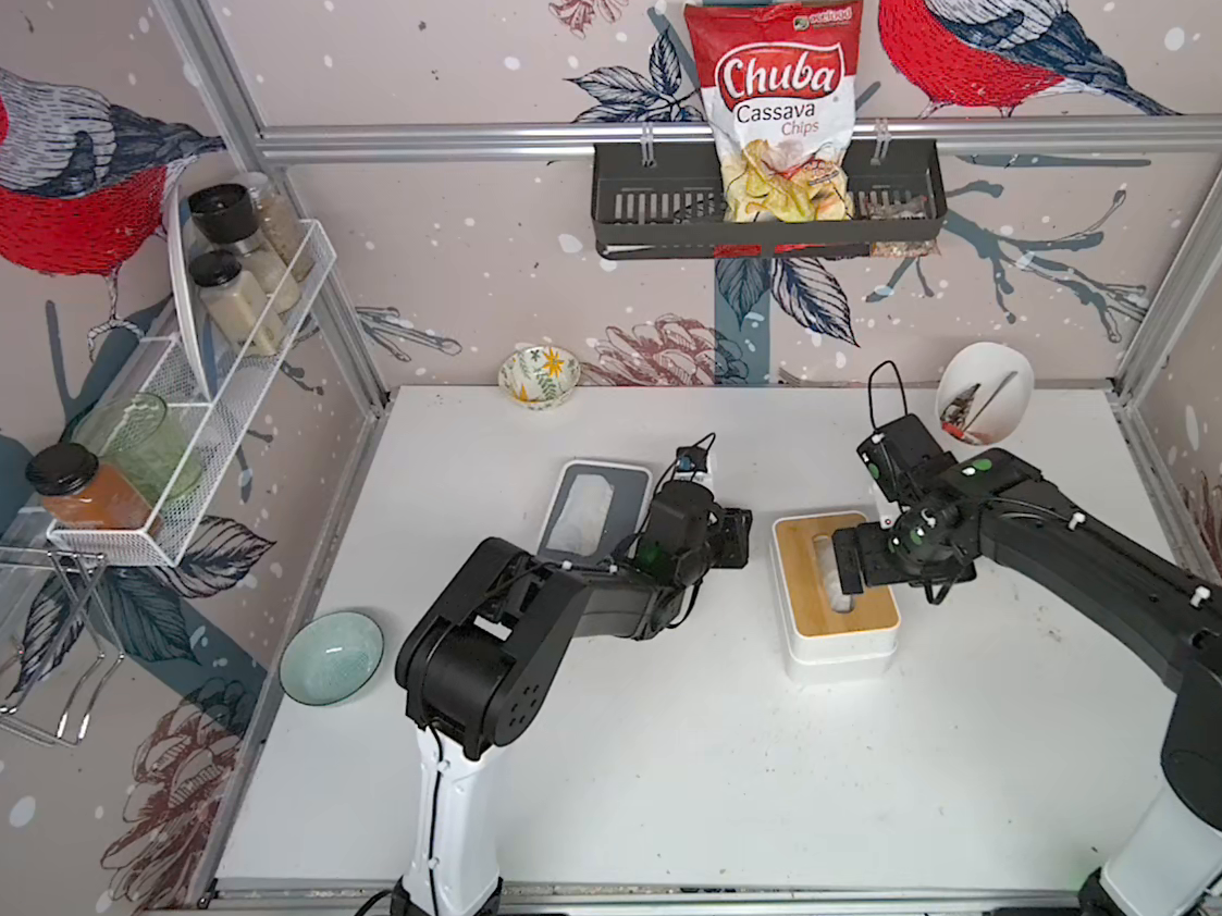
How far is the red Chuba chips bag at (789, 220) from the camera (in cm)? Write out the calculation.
True size ≈ 14.9 cm
Opposite edges: (723, 221), (855, 219)
Apparent size = √((855 - 723)² + (221 - 219)²) = 132 px
Focal length ≈ 790 px
Distance = focal length × true size / apparent size = 790 × 14.9 / 132 = 89.2 cm
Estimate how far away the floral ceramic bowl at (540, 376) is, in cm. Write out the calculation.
True size ≈ 12.9 cm
Opposite edges: (497, 376), (583, 376)
Apparent size = 583 - 497 = 86 px
Distance = focal length × true size / apparent size = 790 × 12.9 / 86 = 118.5 cm
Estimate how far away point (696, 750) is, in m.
0.877
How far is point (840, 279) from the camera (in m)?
1.156
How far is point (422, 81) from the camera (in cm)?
90.7
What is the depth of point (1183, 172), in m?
1.019
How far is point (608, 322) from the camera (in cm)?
118.6
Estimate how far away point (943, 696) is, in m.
0.911
